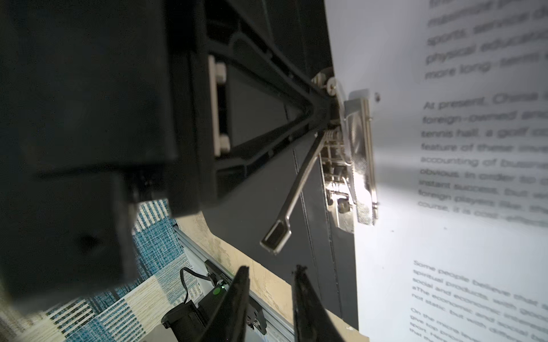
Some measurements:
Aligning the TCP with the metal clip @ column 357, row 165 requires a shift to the right.
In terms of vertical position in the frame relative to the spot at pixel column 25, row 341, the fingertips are further up.
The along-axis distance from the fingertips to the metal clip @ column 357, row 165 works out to 0.040 m.
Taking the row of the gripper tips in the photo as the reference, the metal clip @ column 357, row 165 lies above it.
